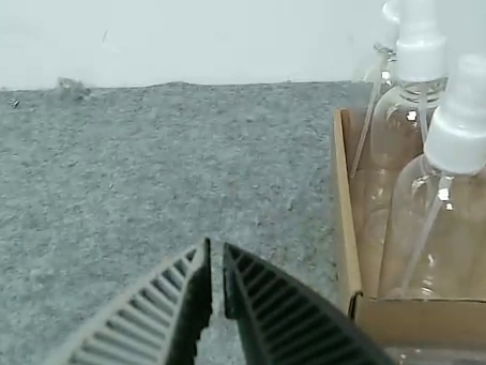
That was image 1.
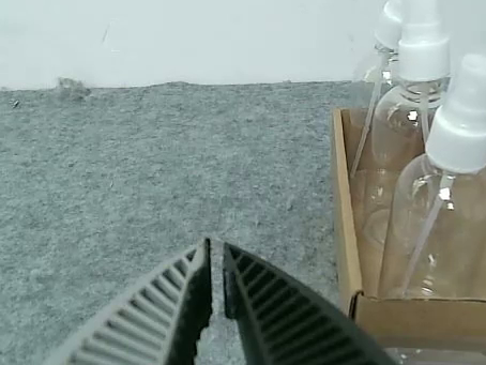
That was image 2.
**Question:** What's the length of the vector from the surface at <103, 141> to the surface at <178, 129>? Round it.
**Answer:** It comes to 0.07 meters.

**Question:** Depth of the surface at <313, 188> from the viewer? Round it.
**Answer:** Looks like 0.40 meters.

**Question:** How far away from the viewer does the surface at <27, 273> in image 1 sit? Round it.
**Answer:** Approximately 0.34 meters.

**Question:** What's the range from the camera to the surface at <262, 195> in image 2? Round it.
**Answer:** I'd say 0.39 meters.

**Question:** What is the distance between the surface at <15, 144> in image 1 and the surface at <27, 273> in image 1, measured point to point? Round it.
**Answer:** Close to 0.19 meters.

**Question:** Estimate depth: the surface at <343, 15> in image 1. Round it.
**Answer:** The surface at <343, 15> in image 1 sits about 0.51 meters away.

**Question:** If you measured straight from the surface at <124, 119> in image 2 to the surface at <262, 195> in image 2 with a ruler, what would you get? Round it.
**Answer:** 0.19 meters or so.

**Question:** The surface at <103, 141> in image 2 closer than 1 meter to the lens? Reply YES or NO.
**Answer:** YES

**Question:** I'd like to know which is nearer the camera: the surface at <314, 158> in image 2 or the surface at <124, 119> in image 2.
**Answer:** the surface at <314, 158> in image 2

